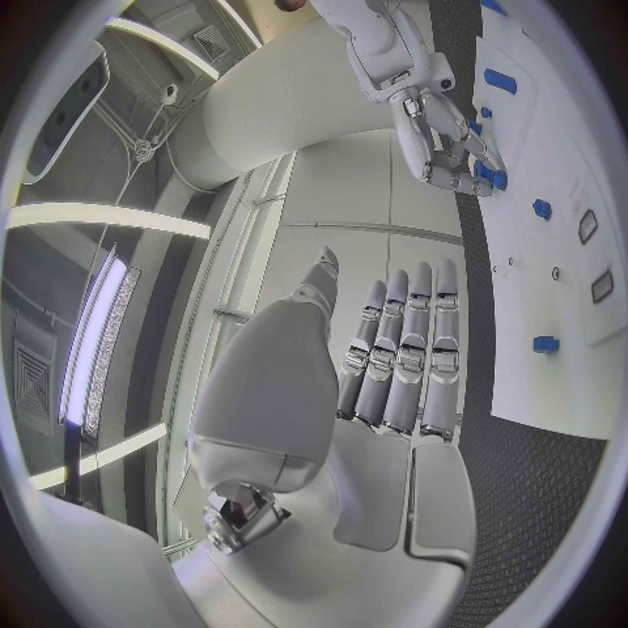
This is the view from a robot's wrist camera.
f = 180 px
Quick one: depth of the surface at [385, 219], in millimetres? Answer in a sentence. Along the camera's viewing axis, the surface at [385, 219] is 1053 mm out.
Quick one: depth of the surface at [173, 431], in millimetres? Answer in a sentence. Along the camera's viewing axis, the surface at [173, 431] is 1324 mm out.
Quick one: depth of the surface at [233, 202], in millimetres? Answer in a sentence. Along the camera's viewing axis, the surface at [233, 202] is 1753 mm out.
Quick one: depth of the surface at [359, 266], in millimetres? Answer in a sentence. Along the camera's viewing axis, the surface at [359, 266] is 1050 mm out.
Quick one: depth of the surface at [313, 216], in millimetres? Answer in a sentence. Along the camera's viewing axis, the surface at [313, 216] is 1249 mm out.
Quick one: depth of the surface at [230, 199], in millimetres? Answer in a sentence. Along the camera's viewing axis, the surface at [230, 199] is 1712 mm out.
